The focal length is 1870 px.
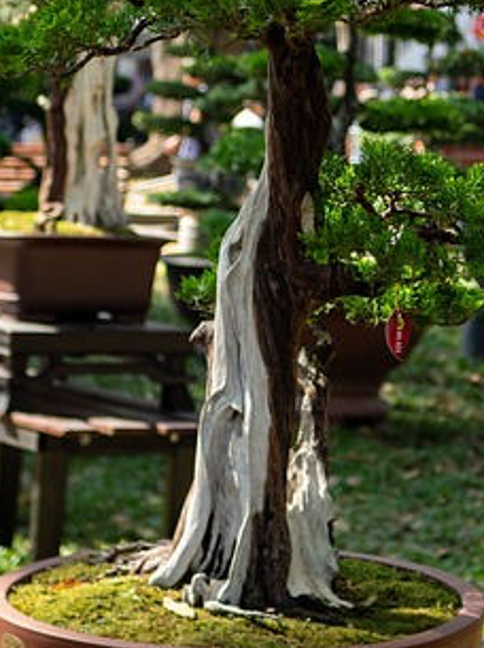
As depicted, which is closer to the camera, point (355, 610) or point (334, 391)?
point (355, 610)

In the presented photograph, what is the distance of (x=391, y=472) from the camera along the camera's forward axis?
25.0ft

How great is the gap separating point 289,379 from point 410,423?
5.69 meters

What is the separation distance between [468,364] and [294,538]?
295 inches

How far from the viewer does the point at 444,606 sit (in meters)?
2.99

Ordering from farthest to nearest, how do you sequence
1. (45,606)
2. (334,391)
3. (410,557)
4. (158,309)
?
(158,309)
(334,391)
(410,557)
(45,606)

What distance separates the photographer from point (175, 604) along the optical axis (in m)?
2.94

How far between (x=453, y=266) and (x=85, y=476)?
189 inches

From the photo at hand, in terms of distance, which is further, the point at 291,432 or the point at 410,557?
the point at 410,557

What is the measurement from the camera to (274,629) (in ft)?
9.29

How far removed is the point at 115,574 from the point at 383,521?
12.1 ft

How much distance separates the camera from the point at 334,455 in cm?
787

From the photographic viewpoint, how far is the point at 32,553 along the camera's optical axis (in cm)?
601

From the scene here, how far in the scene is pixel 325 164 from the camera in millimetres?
3026

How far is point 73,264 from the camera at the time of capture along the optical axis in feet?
20.8

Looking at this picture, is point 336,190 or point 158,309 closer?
point 336,190

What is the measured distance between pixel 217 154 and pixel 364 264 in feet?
17.6

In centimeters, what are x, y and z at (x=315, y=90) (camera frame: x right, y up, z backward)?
(12, 38, -300)

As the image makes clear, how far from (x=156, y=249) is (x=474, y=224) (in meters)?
3.68

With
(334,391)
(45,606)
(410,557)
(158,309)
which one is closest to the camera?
(45,606)

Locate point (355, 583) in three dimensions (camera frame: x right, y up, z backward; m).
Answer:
(0.19, -0.43, -3.13)

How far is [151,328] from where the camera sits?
250 inches

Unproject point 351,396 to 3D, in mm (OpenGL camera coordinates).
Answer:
(484, -318, -8321)
